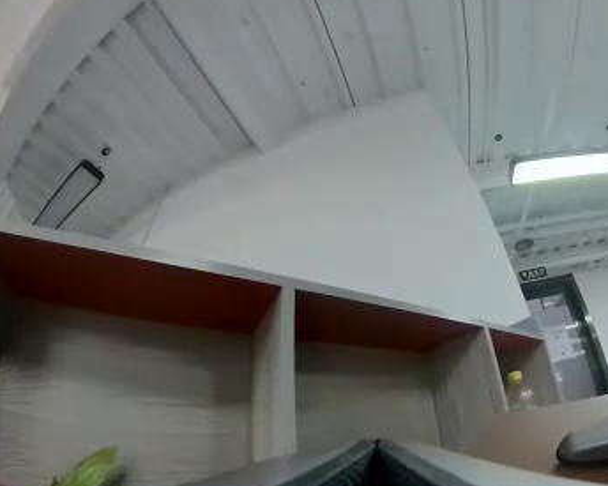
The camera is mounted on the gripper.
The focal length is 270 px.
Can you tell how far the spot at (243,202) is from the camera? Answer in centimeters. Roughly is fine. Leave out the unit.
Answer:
147
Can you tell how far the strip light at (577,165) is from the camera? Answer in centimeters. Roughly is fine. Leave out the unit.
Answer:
119
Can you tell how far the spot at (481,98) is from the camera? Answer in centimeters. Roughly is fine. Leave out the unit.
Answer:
146
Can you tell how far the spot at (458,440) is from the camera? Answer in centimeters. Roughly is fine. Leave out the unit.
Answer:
28
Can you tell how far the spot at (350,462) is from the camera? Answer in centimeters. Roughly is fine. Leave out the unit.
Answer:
7
